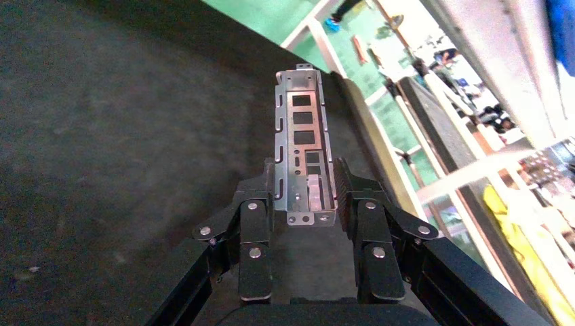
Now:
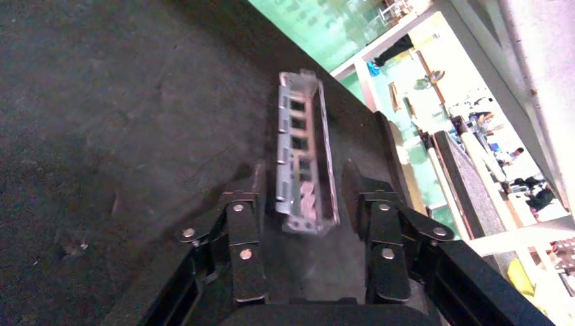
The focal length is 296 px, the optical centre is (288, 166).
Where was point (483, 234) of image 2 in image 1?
[456, 167]
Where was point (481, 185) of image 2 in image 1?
[450, 123]
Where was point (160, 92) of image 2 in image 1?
[87, 100]
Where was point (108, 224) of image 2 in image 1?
[57, 242]
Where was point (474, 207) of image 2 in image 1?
[446, 145]
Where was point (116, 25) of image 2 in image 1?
[19, 38]
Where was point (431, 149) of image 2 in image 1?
[398, 97]
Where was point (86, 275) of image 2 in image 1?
[44, 295]
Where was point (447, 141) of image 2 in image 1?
[412, 86]
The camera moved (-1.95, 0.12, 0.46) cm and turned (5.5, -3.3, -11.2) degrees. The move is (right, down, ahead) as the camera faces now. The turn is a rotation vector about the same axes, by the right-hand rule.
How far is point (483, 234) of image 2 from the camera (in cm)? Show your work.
Match in image 1: (456, 167)
Lens distortion: small
Without the rotation = (456, 167) rotated by (-5.5, 3.3, 11.2) degrees = (475, 232)
Shift in x = 475 - 483 = -8 px, too small to triangulate
Depth by eye ≈ 83.8 cm
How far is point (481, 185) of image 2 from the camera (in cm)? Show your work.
Match in image 1: (450, 123)
Lens distortion: small
Without the rotation = (450, 123) rotated by (-5.5, 3.3, 11.2) degrees = (475, 185)
Shift in x = 475 - 481 = -6 px, too small to triangulate
Depth by eye ≈ 104.7 cm
